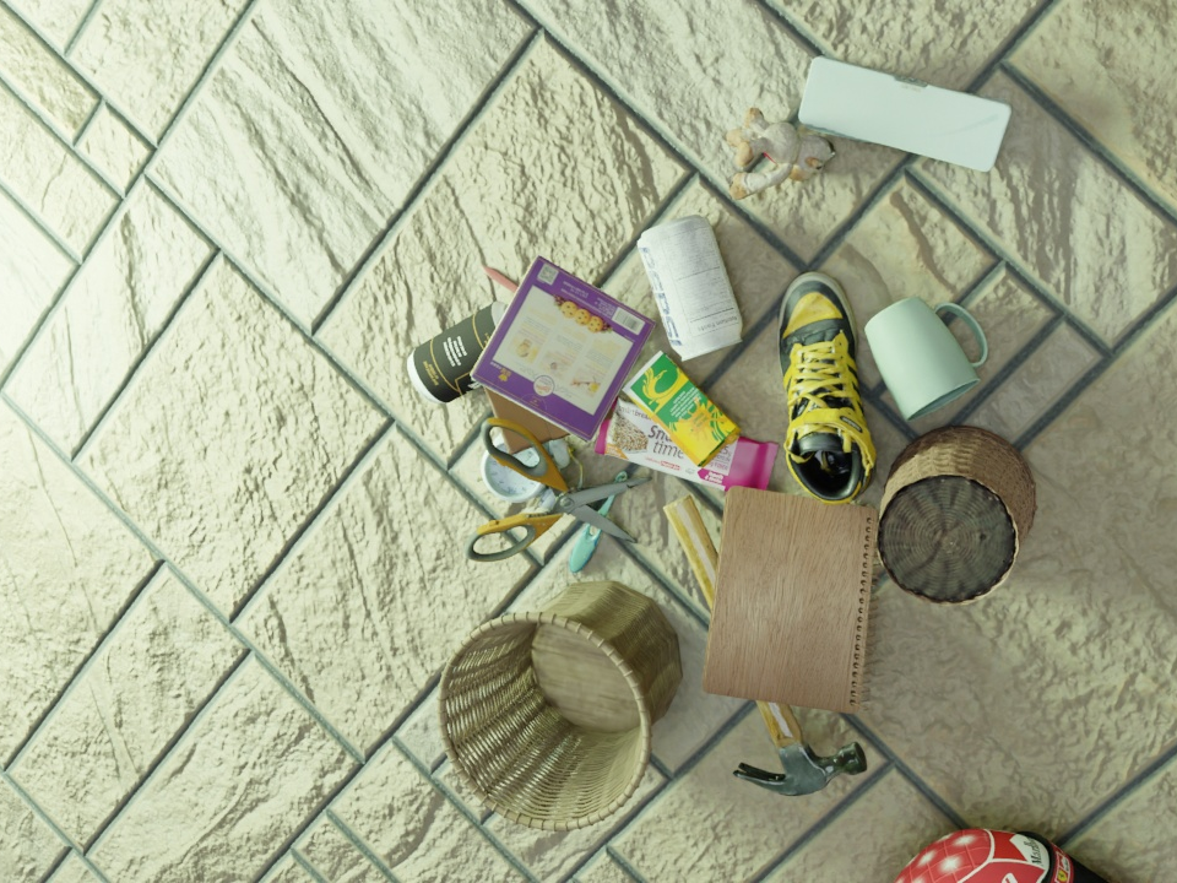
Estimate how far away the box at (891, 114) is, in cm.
109.1
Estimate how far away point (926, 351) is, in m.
1.069
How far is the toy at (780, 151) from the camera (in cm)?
112.5
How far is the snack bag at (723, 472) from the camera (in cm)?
122.0
